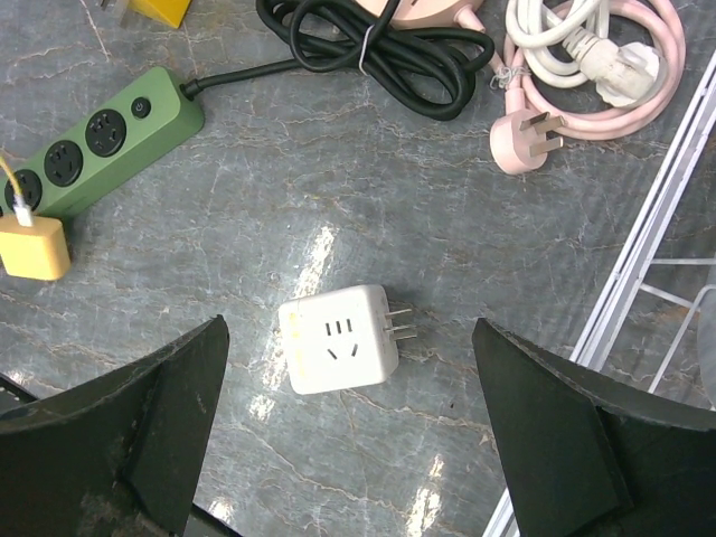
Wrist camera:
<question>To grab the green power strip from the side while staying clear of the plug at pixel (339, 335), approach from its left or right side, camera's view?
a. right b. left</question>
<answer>b. left</answer>
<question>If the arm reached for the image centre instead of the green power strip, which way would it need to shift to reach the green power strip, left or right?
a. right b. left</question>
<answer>b. left</answer>
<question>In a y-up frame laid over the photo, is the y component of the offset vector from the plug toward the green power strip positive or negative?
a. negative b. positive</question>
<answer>b. positive</answer>
